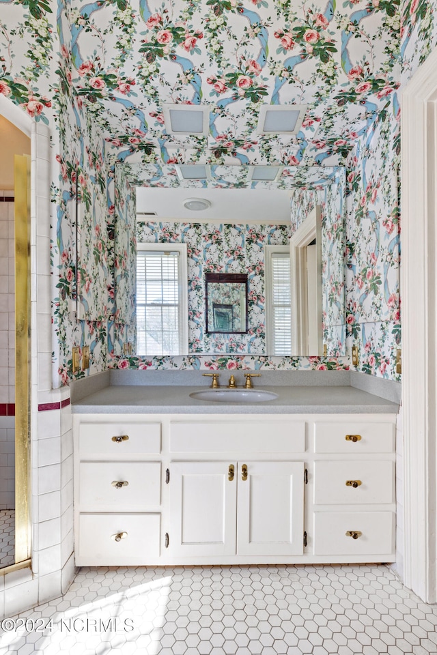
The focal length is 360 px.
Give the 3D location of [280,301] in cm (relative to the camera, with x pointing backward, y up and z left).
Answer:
(-220, 16, -38)

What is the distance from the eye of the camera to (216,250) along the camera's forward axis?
7.13 feet

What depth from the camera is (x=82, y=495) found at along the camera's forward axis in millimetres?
1622

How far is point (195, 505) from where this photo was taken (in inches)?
64.1

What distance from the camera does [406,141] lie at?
5.11 feet

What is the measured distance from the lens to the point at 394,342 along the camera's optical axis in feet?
5.59

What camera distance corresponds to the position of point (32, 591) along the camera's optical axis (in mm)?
1454

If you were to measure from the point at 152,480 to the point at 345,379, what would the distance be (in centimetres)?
127

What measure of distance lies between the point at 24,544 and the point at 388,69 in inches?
103

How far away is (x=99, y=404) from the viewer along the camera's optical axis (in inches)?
64.4

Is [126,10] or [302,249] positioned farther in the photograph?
[302,249]

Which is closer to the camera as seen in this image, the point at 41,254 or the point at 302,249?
the point at 41,254

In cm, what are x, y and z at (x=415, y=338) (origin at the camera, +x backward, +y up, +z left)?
(-153, -5, -84)

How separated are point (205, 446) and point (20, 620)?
955 millimetres

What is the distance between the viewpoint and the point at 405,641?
131 cm

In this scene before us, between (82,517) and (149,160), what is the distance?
6.33 ft

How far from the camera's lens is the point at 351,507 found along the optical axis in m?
1.66

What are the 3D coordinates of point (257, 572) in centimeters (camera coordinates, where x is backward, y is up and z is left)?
(-166, -114, -18)

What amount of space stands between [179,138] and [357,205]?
108 cm

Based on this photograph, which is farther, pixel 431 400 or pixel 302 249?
pixel 302 249

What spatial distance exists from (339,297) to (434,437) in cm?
97
